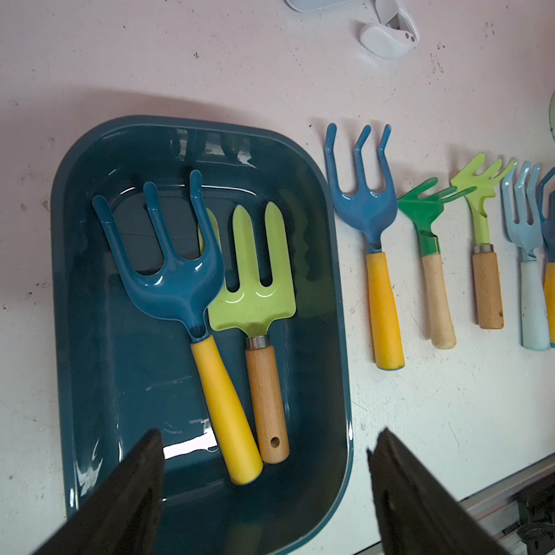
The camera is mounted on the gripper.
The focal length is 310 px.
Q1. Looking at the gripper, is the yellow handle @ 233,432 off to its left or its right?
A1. Left

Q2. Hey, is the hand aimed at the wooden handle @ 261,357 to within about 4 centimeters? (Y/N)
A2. N

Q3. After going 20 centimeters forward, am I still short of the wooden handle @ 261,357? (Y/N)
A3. N

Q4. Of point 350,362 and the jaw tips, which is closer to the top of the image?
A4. Point 350,362

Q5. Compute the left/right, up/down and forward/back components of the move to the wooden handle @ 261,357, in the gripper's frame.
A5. Left 0.3 centimeters; down 6.8 centimeters; forward 11.7 centimeters

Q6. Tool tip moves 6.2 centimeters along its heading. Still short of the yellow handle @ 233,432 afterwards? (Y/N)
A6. Y

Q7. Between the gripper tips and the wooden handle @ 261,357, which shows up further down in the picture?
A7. The gripper tips

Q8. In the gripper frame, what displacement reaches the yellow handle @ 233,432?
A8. Left 2.3 centimeters; down 10.5 centimeters; forward 8.6 centimeters

